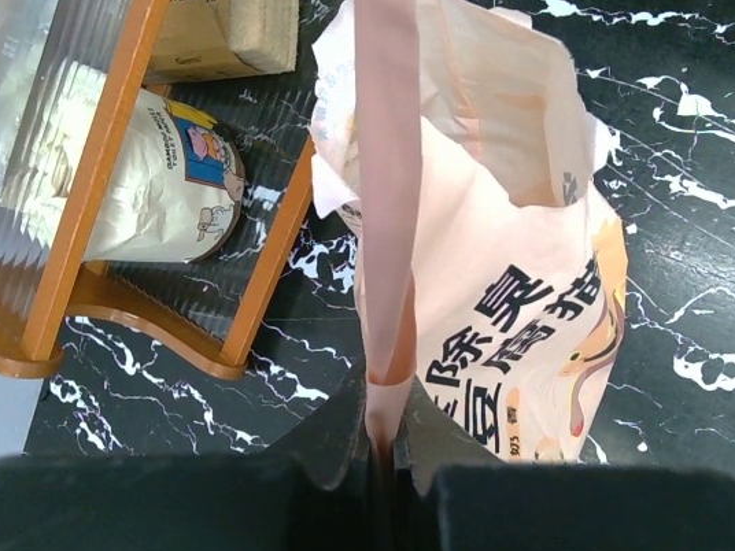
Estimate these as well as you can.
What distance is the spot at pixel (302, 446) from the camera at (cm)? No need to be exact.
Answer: Its depth is about 8 cm.
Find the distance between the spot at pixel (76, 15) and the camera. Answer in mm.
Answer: Around 318 mm.
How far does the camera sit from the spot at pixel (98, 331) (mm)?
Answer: 517 mm or so.
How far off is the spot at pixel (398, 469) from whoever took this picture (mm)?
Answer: I'd say 74 mm.
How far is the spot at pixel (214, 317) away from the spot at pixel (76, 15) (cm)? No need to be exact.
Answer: They're about 23 cm apart.
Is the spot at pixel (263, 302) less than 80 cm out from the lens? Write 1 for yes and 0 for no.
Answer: 1
